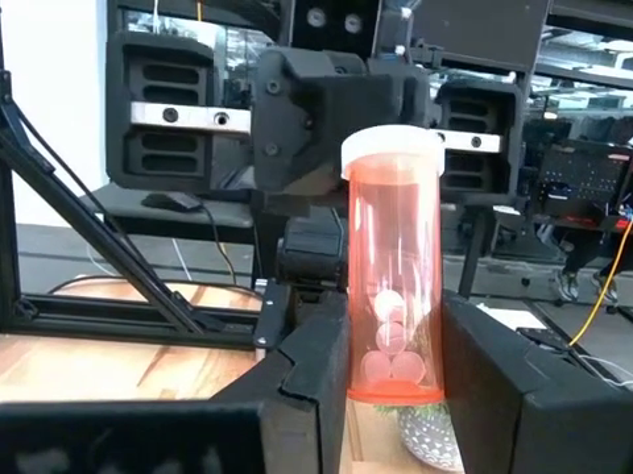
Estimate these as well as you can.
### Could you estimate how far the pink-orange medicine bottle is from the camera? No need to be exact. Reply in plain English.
99 mm or so.

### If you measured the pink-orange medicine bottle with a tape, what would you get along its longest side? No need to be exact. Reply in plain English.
Probably 62 mm.

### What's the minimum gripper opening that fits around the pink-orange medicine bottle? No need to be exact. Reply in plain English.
Best guess: 21 mm.

